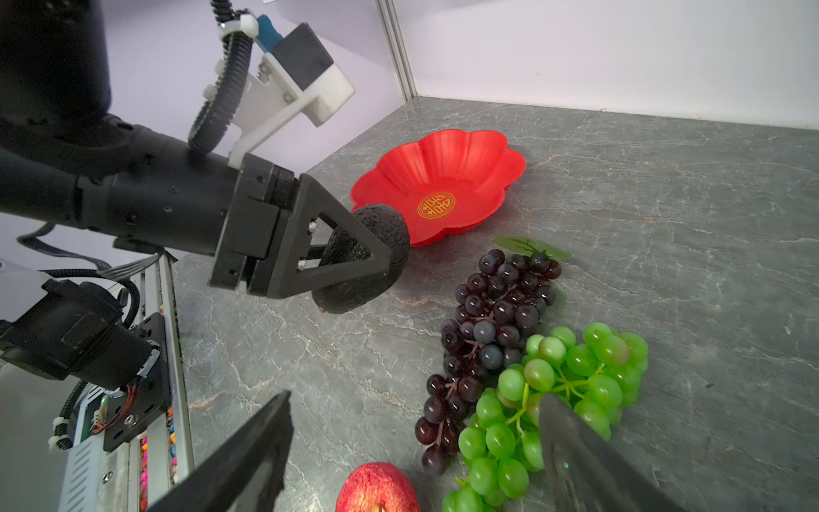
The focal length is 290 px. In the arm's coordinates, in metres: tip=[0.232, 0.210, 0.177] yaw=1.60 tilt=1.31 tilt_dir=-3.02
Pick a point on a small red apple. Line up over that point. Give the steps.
Small red apple: pixel (376, 489)
Where the gripper would land: (473, 488)
Gap right in the picture ≈ -0.060 m
Gap up in the picture ≈ 0.001 m
Picture right, in the arm's axes = (cos(yaw), sin(yaw)) = (cos(1.60), sin(1.60)) = (-0.029, 1.000)
Picture up, in the arm's axes = (-sin(yaw), cos(yaw)) = (-1.000, -0.029)
Move = gap right × picture right + gap up × picture up = -0.060 × (-0.029, 1.000) + 0.001 × (-1.000, -0.029) = (0.001, -0.060) m
New position = tip + move = (0.232, 0.210) + (0.001, -0.060) = (0.233, 0.150) m
Distance to move = √(0.001² + (-0.060)²) = 0.060 m
Already lined up (within 0.02 m)? 0.060 ≥ 0.02, so no
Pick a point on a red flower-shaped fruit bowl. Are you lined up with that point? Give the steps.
Red flower-shaped fruit bowl: pixel (445, 178)
Where the gripper would land: (473, 488)
Gap right in the picture ≈ 0.011 m, after correcting for the viewing angle (in raw pixels, the point is left of the landing spot)
Gap up in the picture ≈ 0.391 m
Picture right, in the arm's axes = (cos(yaw), sin(yaw)) = (cos(1.60), sin(1.60)) = (-0.029, 1.000)
Picture up, in the arm's axes = (-sin(yaw), cos(yaw)) = (-1.000, -0.029)
Move = gap right × picture right + gap up × picture up = 0.011 × (-0.029, 1.000) + 0.391 × (-1.000, -0.029) = (-0.391, 0.000) m
New position = tip + move = (0.232, 0.210) + (-0.391, 0.000) = (-0.159, 0.210) m
Distance to move = √((-0.391)² + 0.000²) = 0.391 m
Lined up (within 0.02 m)? 0.391 ≥ 0.02, so no
